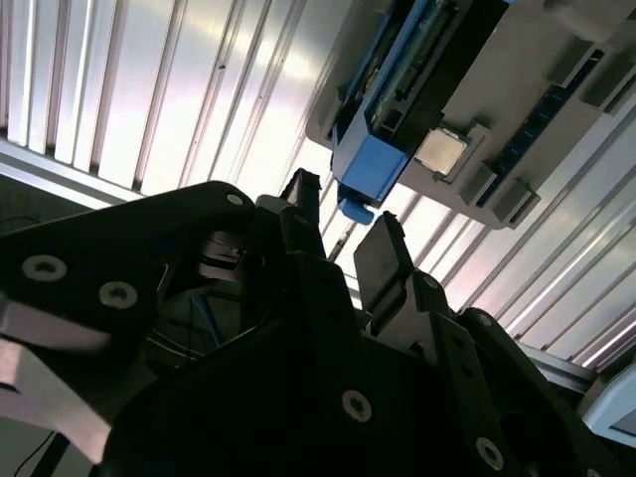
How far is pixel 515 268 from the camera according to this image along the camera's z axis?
402 millimetres

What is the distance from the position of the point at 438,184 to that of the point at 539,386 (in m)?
0.26

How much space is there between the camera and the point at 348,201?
0.19 meters

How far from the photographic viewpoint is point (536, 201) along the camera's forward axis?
12.90 inches

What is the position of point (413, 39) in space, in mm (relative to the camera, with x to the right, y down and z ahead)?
(43, -88, 174)

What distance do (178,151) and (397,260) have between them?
274mm

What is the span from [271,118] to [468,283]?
26.2cm

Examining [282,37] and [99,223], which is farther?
[282,37]

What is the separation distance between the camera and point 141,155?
35.3cm

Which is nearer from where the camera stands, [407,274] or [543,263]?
[407,274]

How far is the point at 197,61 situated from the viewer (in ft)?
1.01

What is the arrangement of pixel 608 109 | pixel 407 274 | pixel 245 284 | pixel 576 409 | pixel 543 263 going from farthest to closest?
pixel 576 409
pixel 543 263
pixel 608 109
pixel 407 274
pixel 245 284

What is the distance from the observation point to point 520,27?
0.925 ft

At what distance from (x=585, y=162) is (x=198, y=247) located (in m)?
0.36

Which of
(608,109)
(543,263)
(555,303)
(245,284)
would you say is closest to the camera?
(245,284)

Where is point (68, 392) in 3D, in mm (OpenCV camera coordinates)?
(-40, 25, 62)

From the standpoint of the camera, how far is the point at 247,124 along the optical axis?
33.3 cm

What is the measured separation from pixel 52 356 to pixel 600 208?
1.415 feet

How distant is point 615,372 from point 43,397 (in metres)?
0.56

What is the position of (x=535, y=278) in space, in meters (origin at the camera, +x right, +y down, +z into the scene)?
(0.228, 0.045, 0.409)

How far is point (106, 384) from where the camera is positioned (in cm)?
6.5

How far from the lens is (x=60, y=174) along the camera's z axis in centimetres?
36.3
